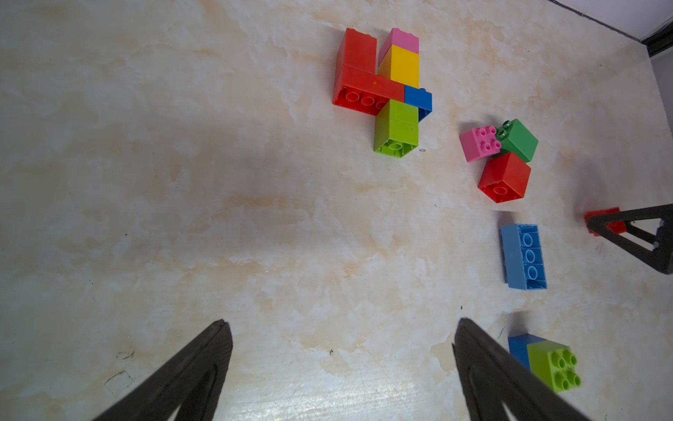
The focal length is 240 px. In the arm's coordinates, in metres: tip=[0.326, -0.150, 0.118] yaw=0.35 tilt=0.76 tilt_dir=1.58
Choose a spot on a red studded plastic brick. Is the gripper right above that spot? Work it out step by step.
Red studded plastic brick: pixel (505, 176)
Where the gripper would land: (300, 298)
Gap right in the image ≈ 0.208 m
Gap up in the image ≈ 0.110 m
Image right, in the arm's axes = (cos(yaw), sin(yaw)) = (cos(0.35), sin(0.35)) = (0.939, 0.343)
Image up, in the arm's axes = (-sin(yaw), cos(yaw)) = (-0.343, 0.939)
Move = gap right · image right + gap up · image up = 0.208 · (0.939, 0.343) + 0.110 · (-0.343, 0.939) = (0.158, 0.175) m
Goal = tip + move = (0.326, -0.150) + (0.158, 0.175) = (0.484, 0.025) m
Distance to move = √(0.158² + 0.175²) = 0.236 m
Lined up (within 0.02 m)? 0.236 ≥ 0.02, so no
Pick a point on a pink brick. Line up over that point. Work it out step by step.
Pink brick: pixel (480, 144)
Where the gripper would land: (300, 298)
Gap right in the image ≈ 0.192 m
Gap up in the image ≈ 0.147 m
Image right, in the arm's axes = (cos(yaw), sin(yaw)) = (cos(0.35), sin(0.35)) = (0.939, 0.343)
Image up, in the arm's axes = (-sin(yaw), cos(yaw)) = (-0.343, 0.939)
Move = gap right · image right + gap up · image up = 0.192 · (0.939, 0.343) + 0.147 · (-0.343, 0.939) = (0.130, 0.204) m
Goal = tip + move = (0.326, -0.150) + (0.130, 0.204) = (0.456, 0.054) m
Distance to move = √(0.130² + 0.204²) = 0.242 m
Lined up before moving (within 0.02 m)? 0.242 ≥ 0.02, so no
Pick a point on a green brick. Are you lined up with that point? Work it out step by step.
Green brick: pixel (517, 139)
Where the gripper would land: (300, 298)
Gap right in the image ≈ 0.233 m
Gap up in the image ≈ 0.152 m
Image right, in the arm's axes = (cos(yaw), sin(yaw)) = (cos(0.35), sin(0.35)) = (0.939, 0.343)
Image up, in the arm's axes = (-sin(yaw), cos(yaw)) = (-0.343, 0.939)
Move = gap right · image right + gap up · image up = 0.233 · (0.939, 0.343) + 0.152 · (-0.343, 0.939) = (0.167, 0.223) m
Goal = tip + move = (0.326, -0.150) + (0.167, 0.223) = (0.493, 0.073) m
Distance to move = √(0.167² + 0.223²) = 0.279 m
Lined up (within 0.02 m)? 0.279 ≥ 0.02, so no
